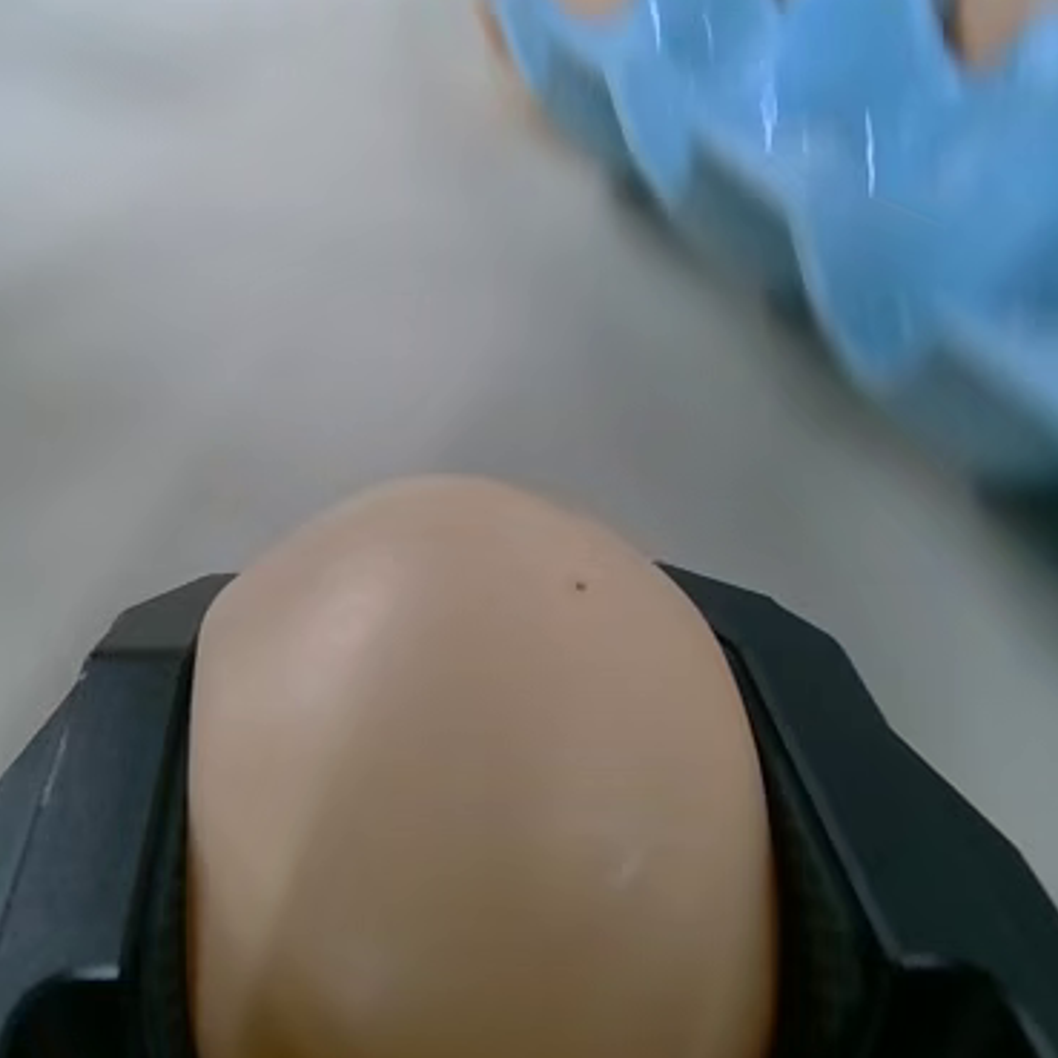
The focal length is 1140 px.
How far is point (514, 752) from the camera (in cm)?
6.1
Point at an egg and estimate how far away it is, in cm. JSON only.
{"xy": [485, 870], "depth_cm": 5.8}
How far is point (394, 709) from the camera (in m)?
0.06
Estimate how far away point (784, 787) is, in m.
0.06
